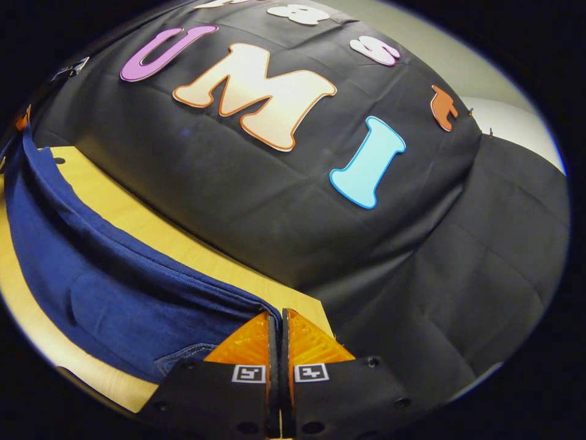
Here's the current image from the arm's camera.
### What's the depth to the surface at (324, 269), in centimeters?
Along the camera's viewing axis, the surface at (324, 269) is 61.1 centimeters out.

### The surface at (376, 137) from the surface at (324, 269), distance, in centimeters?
The vector from the surface at (376, 137) to the surface at (324, 269) has a length of 49.2 centimeters.

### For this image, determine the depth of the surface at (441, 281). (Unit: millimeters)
Relative to the camera, the surface at (441, 281) sits at a depth of 546 millimeters.

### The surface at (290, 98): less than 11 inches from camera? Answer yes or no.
no

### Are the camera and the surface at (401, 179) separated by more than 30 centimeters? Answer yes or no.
yes

